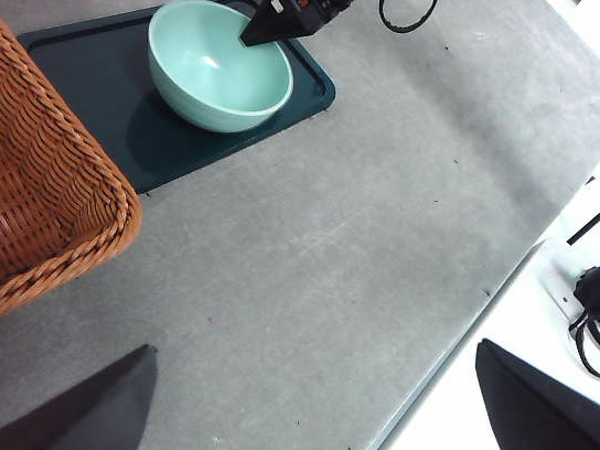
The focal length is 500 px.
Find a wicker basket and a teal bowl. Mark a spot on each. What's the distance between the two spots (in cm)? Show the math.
Wicker basket: pixel (68, 210), depth ~ 33.6 cm
Teal bowl: pixel (223, 85), depth ~ 46.9 cm
Gap in the image plane ~ 14.6 cm
Depth gap = 46.9 - 33.6 = 13.3 cm
Straight-line distance = sqrt(gap in the image plane**2 + depth gap**2) = sqrt(14.6**2 + 13.3**2) = 19.7 cm
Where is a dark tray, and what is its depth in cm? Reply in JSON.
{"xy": [95, 59], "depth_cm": 42.7}
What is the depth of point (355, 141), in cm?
52.3
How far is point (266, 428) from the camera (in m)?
0.348
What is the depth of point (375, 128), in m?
0.545
